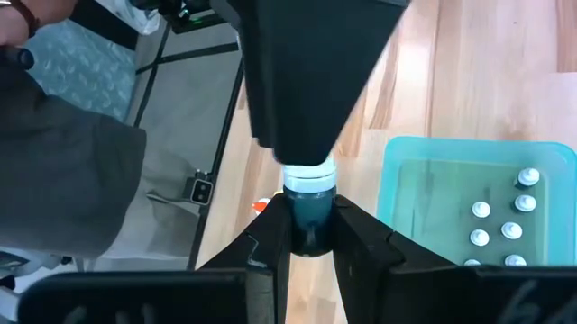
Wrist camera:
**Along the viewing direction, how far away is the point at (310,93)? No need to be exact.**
6 cm

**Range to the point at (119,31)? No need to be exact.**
241 cm

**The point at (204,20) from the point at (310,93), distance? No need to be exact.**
81 cm

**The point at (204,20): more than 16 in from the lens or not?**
yep

